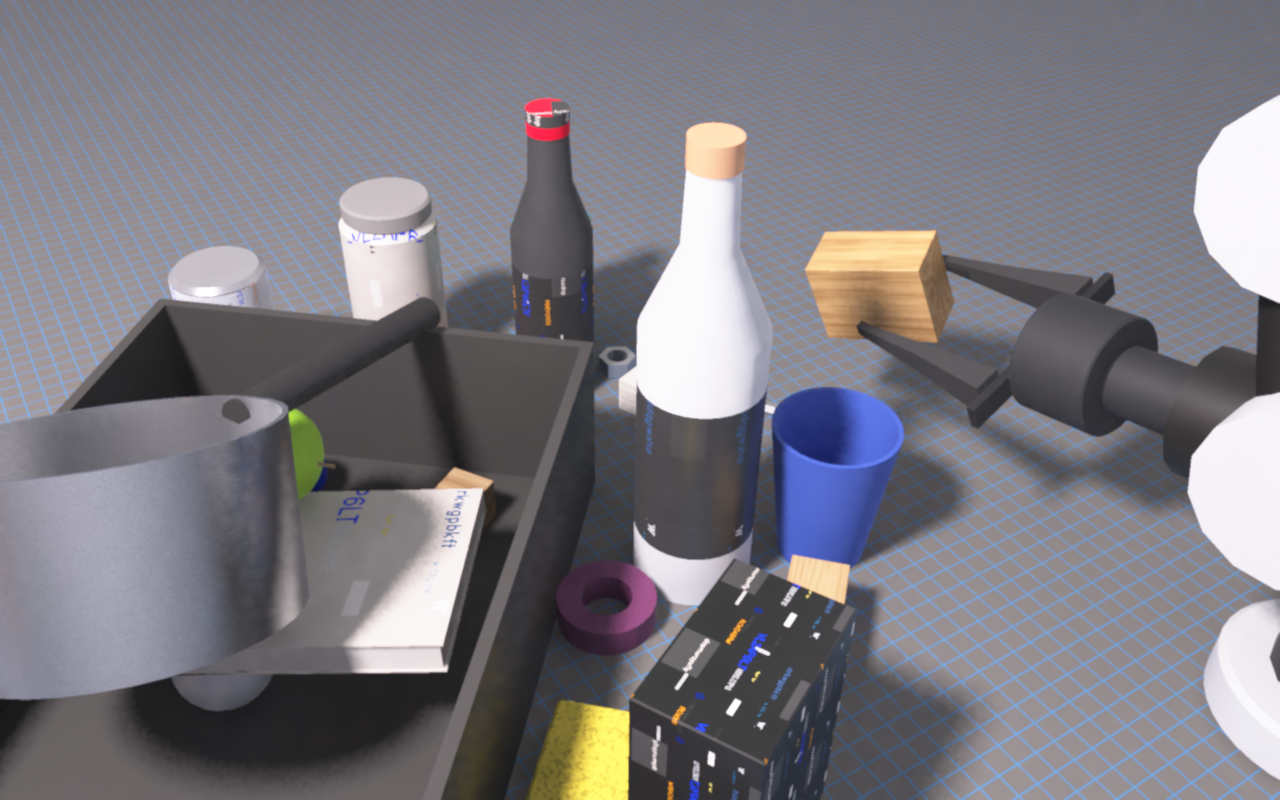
Query: How far does the camera sit from the bottle near x=701, y=385?
a: 62.9 cm
b: 99.8 cm
c: 158.5 cm
Result: a
Query: Depth of the block near x=881, y=283 from the viewer?
a: 77.0 cm
b: 39.0 cm
Result: a
Query: If I'm looking through this camera, how far away is the spot at pixel x=334, y=480?
a: 163.9 cm
b: 328.4 cm
c: 81.8 cm
d: 40.8 cm
Result: c
Query: Quick one: the spot at pixel x=284, y=475 nearer the lens than the cup near x=825, y=492?
a: No
b: Yes
Result: b
